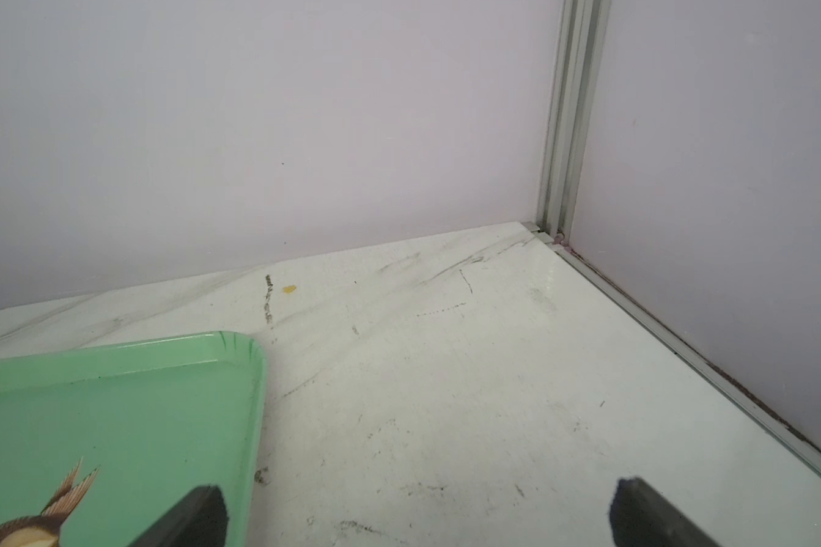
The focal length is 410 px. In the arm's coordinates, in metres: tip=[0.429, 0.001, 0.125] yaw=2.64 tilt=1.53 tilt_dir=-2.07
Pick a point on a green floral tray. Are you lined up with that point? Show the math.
Green floral tray: at (2, 466)
Spot straight below the gripper: below the image
Offset right in the image ≈ -0.224 m
Offset up in the image ≈ 0.090 m
Image right, in the arm's axes = (cos(yaw), sin(yaw)) = (cos(2.64), sin(2.64)) = (-0.877, 0.481)
Image up, in the arm's axes = (-sin(yaw), cos(yaw)) = (-0.481, -0.877)
Move = offset right × image right + offset up × image up = -0.224 × (-0.877, 0.481) + 0.090 × (-0.481, -0.877) = (0.153, -0.187) m
New position = tip + move = (0.429, 0.001) + (0.153, -0.187) = (0.582, -0.186) m
Distance to move = √(0.153² + (-0.187)²) = 0.242 m
Lined up (within 0.02 m)? 0.242 ≥ 0.02, so no
